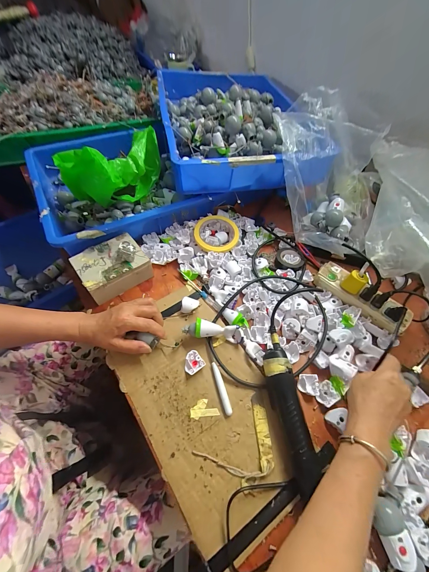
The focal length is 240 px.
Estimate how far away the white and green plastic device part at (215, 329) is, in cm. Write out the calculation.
Opposite edges: (185, 327), (241, 339)
Actual size ≈ 10.0 cm
Size in pixels = √((241 - 185)² + (339 - 327)²) = 57 px
Distance = focal length × actual size / size in pixels = 240 × 10.0 / 57 = 42.1 cm
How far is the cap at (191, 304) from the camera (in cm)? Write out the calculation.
Opposite edges: (181, 305), (199, 305)
Actual size ≈ 3.5 cm
Size in pixels = 199 - 181 = 18 px
Distance = focal length × actual size / size in pixels = 240 × 3.5 / 18 = 46.7 cm
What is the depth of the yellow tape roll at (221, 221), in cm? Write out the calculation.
Opposite edges: (193, 233), (239, 234)
Actual size ≈ 10.4 cm
Size in pixels = √((239 - 193)² + (234 - 233)²) = 46 px
Distance = focal length × actual size / size in pixels = 240 × 10.4 / 46 = 54.3 cm
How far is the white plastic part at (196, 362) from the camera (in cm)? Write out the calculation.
Opposite edges: (184, 371), (202, 358)
Actual size ≈ 3.6 cm
Size in pixels = √((202 - 184)² + (371 - 358)²) = 22 px
Distance = focal length × actual size / size in pixels = 240 × 3.6 / 22 = 39.3 cm
